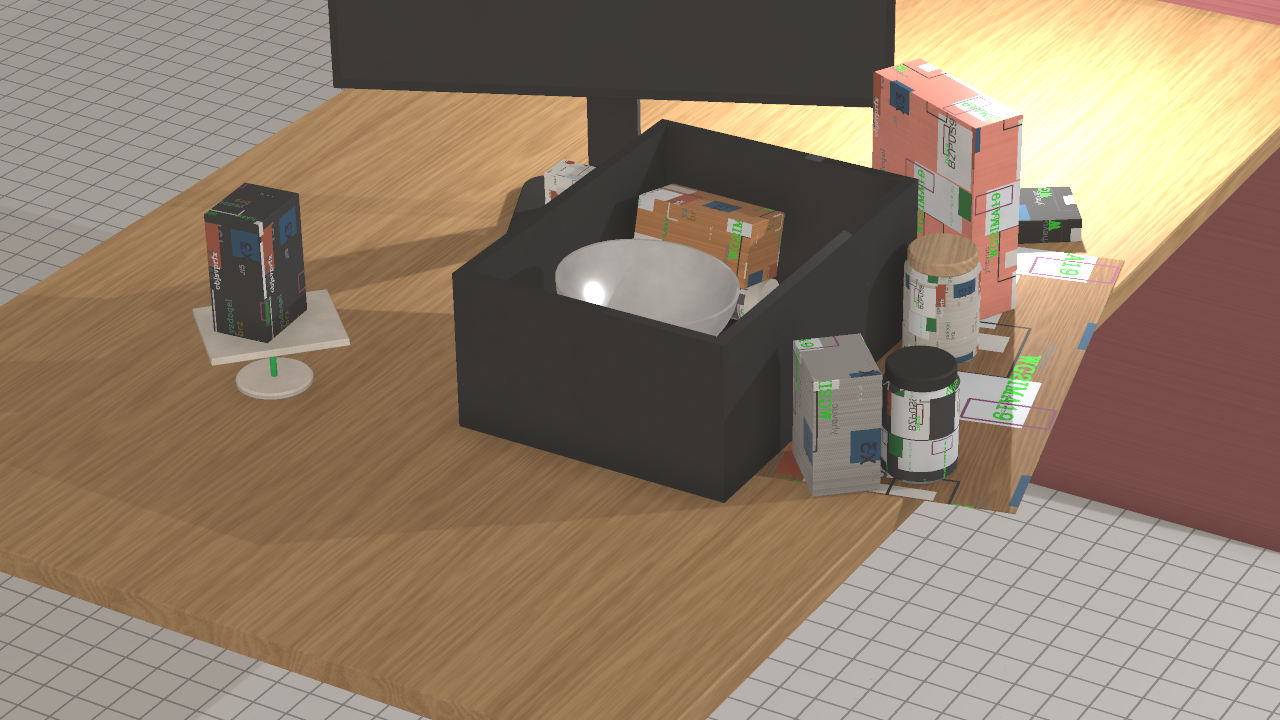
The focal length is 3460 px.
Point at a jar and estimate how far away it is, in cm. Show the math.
Location: (942, 295)
Edge pixels: (903, 297), (979, 299)
Span in pixels = sqrt((979 - 903)^2 + (299 - 297)^2) = 76 px
True span: about 7.6 cm
Depth = focal length * true span / span in pixels = 3460 * 7.6 / 76 = 346.0 cm
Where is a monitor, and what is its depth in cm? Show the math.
Location: (616, 55)
Edge pixels: (333, 83), (872, 83)
Span in pixels = 872 - 333 = 539 px
True span: about 58.5 cm
Depth = focal length * true span / span in pixels = 3460 * 58.5 / 539 = 375.5 cm
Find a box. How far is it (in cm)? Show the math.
Location: (714, 229)
Edge pixels: (637, 217), (778, 255)
Span in pixels = sqrt((778 - 637)^2 + (255 - 217)^2) = 146 px
True span: about 15.0 cm
Depth = focal length * true span / span in pixels = 3460 * 15.0 / 146 = 355.5 cm
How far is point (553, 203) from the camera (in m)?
3.460
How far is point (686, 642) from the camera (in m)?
3.074
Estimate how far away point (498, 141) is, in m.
3.989
